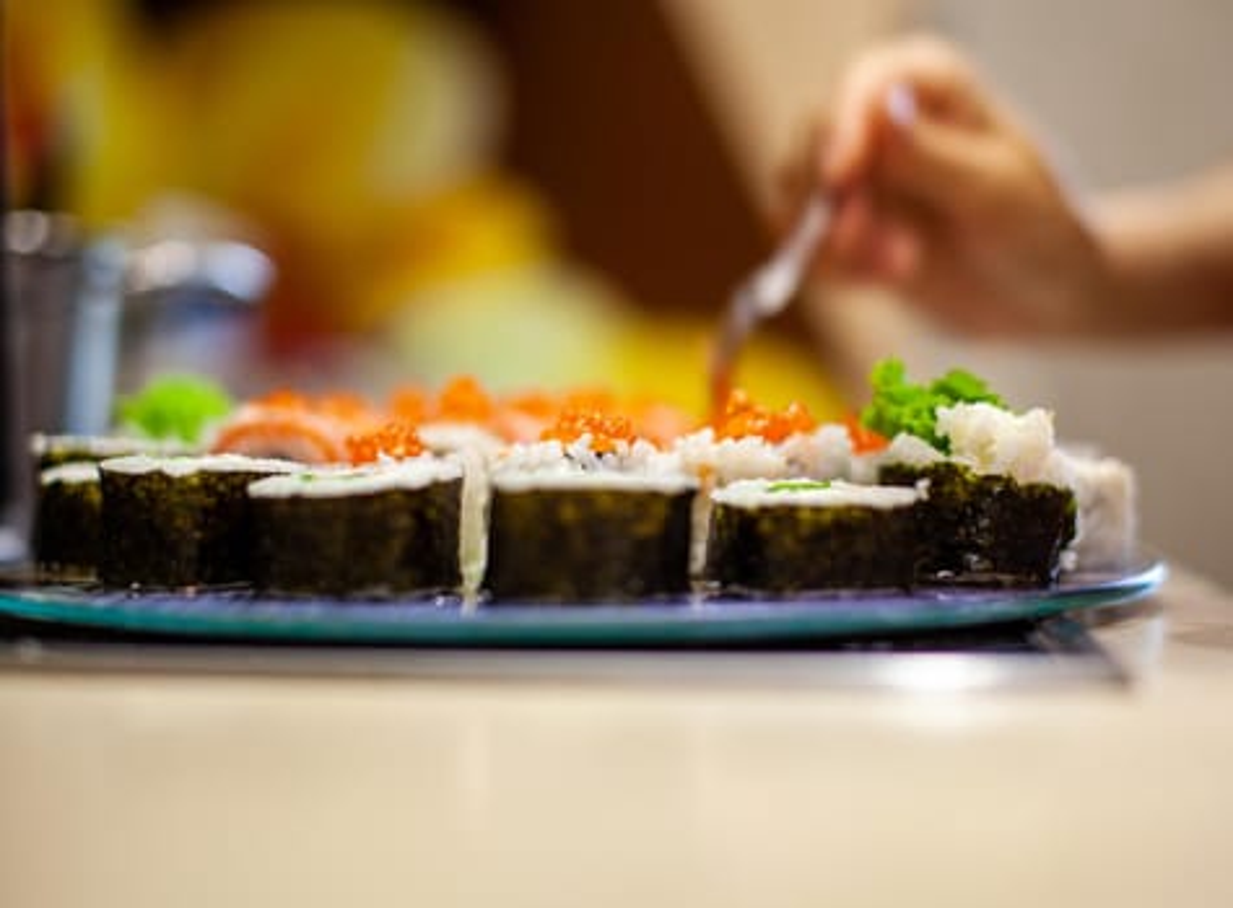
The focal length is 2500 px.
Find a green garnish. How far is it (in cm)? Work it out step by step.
Position in the image: (920, 400)
Opposite edges: (863, 411), (1000, 398)
Apparent size = sqrt((1000 - 863)^2 + (411 - 398)^2) = 138 px
Actual size: about 3.4 cm
Depth = focal length * actual size / apparent size = 2500 * 3.4 / 138 = 61.6 cm
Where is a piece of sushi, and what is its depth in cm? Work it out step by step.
Position in the image: (587, 525)
Opposite edges: (489, 530), (689, 517)
Apparent size = sqrt((689 - 489)^2 + (530 - 517)^2) = 200 px
Actual size: about 4.3 cm
Depth = focal length * actual size / apparent size = 2500 * 4.3 / 200 = 53.8 cm
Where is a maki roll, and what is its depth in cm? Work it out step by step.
Position in the image: (811, 535)
Opposite edges: (709, 538), (915, 535)
Apparent size = sqrt((915 - 709)^2 + (538 - 535)^2) = 206 px
Actual size: about 4.4 cm
Depth = focal length * actual size / apparent size = 2500 * 4.4 / 206 = 53.4 cm
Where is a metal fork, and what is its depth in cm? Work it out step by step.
Position in the image: (767, 291)
Opposite edges: (712, 411), (826, 195)
Apparent size = sqrt((826 - 712)^2 + (411 - 195)^2) = 244 px
Actual size: about 8.7 cm
Depth = focal length * actual size / apparent size = 2500 * 8.7 / 244 = 89.1 cm
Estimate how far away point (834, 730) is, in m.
0.451
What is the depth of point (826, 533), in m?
0.538
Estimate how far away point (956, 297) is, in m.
1.004
